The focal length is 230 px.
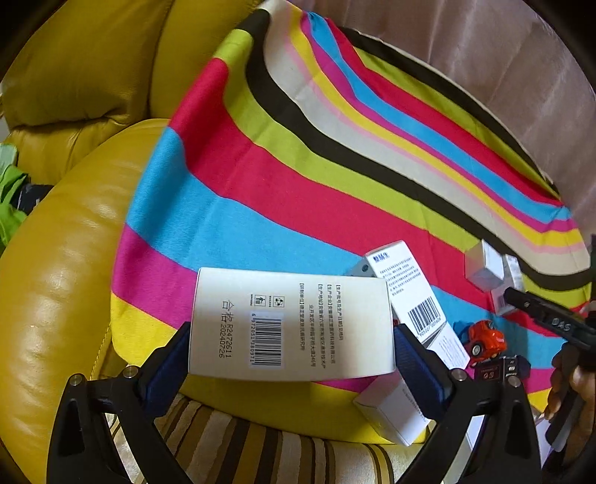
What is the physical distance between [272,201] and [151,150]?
0.423ft

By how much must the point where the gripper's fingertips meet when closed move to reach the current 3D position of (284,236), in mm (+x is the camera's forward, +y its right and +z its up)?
(48, -7, 51)

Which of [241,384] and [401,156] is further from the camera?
[401,156]

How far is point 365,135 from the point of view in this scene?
11.35 inches

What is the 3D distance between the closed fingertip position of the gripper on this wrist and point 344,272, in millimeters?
65

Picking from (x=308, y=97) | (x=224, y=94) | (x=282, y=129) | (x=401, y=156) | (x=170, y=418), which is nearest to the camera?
(x=170, y=418)

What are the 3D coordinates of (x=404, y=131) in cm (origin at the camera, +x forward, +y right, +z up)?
(34.3, 20.4, 23.2)

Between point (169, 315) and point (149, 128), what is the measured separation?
0.201 meters

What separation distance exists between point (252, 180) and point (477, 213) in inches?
13.82

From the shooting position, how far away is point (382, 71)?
1.116ft

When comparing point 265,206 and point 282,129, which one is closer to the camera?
point 265,206

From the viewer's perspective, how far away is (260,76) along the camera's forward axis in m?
0.184

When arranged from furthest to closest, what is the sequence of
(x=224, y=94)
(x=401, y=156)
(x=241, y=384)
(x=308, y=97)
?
(x=401, y=156) → (x=308, y=97) → (x=224, y=94) → (x=241, y=384)

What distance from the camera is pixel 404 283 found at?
0.134 meters

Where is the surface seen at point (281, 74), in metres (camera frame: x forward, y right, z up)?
(0.207, -0.015, 0.215)

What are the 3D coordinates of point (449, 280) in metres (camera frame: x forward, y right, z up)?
(0.199, 0.161, -0.024)

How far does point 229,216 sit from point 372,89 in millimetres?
414

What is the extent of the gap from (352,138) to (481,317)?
27.5cm

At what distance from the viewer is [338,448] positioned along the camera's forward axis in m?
0.109

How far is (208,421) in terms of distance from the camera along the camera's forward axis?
0.102m

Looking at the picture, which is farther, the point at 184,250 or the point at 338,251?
the point at 338,251

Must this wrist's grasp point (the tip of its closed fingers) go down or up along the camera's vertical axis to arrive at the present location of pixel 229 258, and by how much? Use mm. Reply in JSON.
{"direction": "up", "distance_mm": 34}

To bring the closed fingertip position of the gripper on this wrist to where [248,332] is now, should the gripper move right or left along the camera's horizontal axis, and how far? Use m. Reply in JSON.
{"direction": "left", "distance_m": 0.019}

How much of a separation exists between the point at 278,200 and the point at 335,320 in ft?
0.400

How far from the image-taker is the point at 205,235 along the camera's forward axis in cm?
16.0

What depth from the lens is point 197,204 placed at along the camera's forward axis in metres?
0.161

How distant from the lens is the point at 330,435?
0.387 ft
